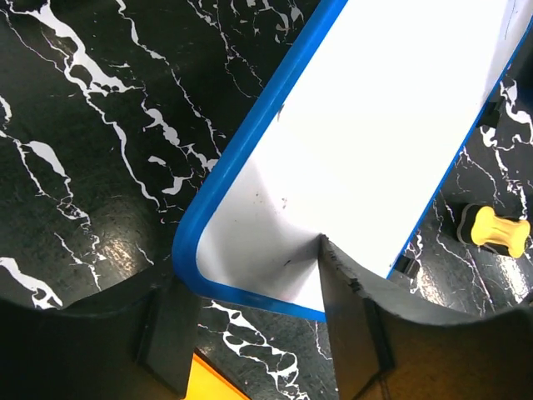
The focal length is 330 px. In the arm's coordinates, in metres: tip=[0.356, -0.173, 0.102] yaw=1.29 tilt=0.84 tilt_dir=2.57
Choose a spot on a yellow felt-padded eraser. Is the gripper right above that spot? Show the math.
Yellow felt-padded eraser: pixel (491, 228)
Spot straight below the gripper: (263, 245)
Gap right in the picture: about 0.242 m
Gap up in the picture: about -0.013 m (as if seen from straight overhead; perspective puts the point's pixel above the landing spot)
Picture right, in the arm's axes = (cos(yaw), sin(yaw)) = (cos(1.29), sin(1.29)) = (0.277, 0.961)
Picture up, in the arm's axes = (-sin(yaw), cos(yaw)) = (-0.961, 0.277)
Move = gap right * picture right + gap up * picture up = 0.242 * (0.277, 0.961) + (-0.013) * (-0.961, 0.277) = (0.080, 0.229) m
Target = tip + move = (0.356, -0.173) + (0.080, 0.229) = (0.436, 0.056) m
Length of the move = sqrt(0.080^2 + 0.229^2) = 0.243 m
Lined up (within 0.02 m)? 0.243 >= 0.02, so no
